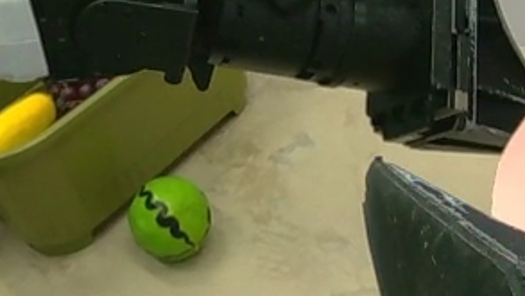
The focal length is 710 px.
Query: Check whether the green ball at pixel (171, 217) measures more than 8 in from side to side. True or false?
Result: false
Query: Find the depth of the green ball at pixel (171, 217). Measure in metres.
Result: It's about 0.674 m away.
